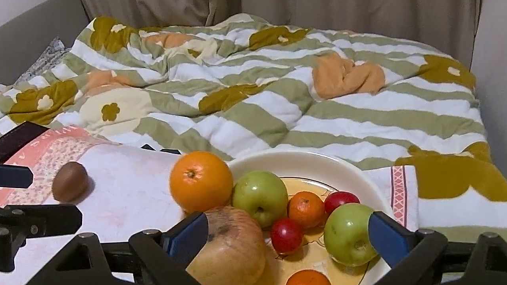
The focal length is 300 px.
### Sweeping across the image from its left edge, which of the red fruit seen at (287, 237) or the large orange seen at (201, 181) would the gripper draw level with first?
the large orange

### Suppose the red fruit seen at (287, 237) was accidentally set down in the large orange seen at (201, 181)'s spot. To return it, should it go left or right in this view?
right

